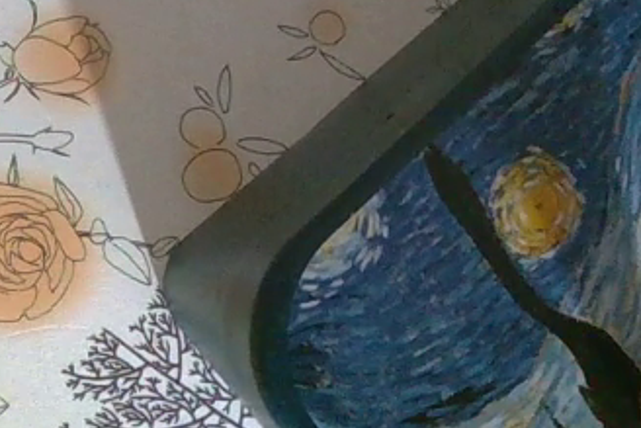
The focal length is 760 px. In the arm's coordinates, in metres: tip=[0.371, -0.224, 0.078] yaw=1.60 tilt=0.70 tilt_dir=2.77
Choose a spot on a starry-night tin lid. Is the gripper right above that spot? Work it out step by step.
Starry-night tin lid: at (628, 143)
Spot straight below the gripper: (259, 383)
Error right in the image ~ 0.047 m
Error up in the image ~ 0.029 m
Image right, in the arm's axes = (cos(yaw), sin(yaw)) = (cos(1.60), sin(1.60)) = (-0.029, 1.000)
Image up, in the arm's axes = (-sin(yaw), cos(yaw)) = (-1.000, -0.029)
Move = error right * image right + error up * image up = 0.047 * (-0.029, 1.000) + 0.029 * (-1.000, -0.029) = (-0.030, 0.046) m
New position = tip + move = (0.371, -0.224) + (-0.030, 0.046) = (0.341, -0.178) m
Length of the move = sqrt((-0.030)**2 + 0.046**2) = 0.055 m
Lined up (within 0.02 m)? 0.055 >= 0.02, so no
